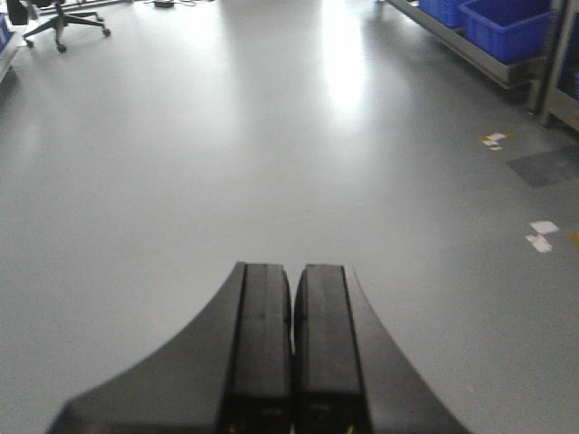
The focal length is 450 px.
sensor-to-pixel x=147, y=285 distance: 1.40m
proximity winner pixel x=384, y=219 vs pixel x=123, y=167: Pixel x=384, y=219
pixel x=147, y=285 → pixel x=123, y=167 length: 0.74m
Euclidean pixel x=79, y=117–pixel x=137, y=66: 0.71m
distance from camera to pixel x=137, y=66: 2.95m
line length pixel x=63, y=187 to pixel x=384, y=219: 1.30m
